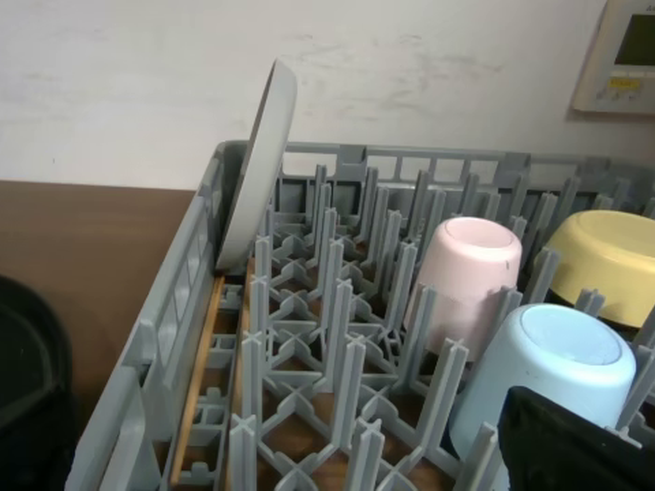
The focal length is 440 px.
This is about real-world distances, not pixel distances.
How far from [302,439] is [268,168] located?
0.175 metres

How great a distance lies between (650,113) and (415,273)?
0.415 meters

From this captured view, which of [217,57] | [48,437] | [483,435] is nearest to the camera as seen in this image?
[48,437]

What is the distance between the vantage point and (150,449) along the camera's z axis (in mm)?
216

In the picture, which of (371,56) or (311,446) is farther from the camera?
(371,56)

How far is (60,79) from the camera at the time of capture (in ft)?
1.762

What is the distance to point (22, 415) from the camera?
2.82 inches

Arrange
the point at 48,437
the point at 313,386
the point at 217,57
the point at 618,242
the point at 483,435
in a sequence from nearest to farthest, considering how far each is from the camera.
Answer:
the point at 48,437 → the point at 483,435 → the point at 313,386 → the point at 618,242 → the point at 217,57

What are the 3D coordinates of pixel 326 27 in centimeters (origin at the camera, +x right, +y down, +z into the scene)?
(-0.2, -26.0, 52.8)

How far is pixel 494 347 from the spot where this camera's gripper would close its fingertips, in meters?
0.170

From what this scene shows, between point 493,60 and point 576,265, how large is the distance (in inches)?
12.40

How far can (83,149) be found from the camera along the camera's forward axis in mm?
582

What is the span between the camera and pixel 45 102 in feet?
1.802

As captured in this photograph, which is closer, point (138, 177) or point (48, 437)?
point (48, 437)

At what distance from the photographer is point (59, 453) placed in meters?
0.083

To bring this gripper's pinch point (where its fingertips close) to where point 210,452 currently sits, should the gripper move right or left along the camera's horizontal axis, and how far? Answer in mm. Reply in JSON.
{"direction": "left", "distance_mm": 59}

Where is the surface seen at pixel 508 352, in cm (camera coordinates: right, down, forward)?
(8.7, 5.2, 22.4)

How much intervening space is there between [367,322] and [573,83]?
1.421ft

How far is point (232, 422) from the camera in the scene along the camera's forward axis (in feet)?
0.841

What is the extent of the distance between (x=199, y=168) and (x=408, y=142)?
287 mm

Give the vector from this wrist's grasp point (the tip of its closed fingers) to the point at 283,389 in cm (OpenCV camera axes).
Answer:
(-2.1, 6.2, 20.2)

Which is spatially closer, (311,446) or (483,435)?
(483,435)

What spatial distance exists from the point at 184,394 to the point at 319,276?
0.568 ft

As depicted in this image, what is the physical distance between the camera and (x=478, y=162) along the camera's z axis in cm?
56.2

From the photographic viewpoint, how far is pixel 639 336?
1.060 ft

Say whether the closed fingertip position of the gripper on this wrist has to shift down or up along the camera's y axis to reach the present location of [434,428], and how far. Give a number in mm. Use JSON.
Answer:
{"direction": "down", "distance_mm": 71}

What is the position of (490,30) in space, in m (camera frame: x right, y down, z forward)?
(0.192, -0.256, 0.542)
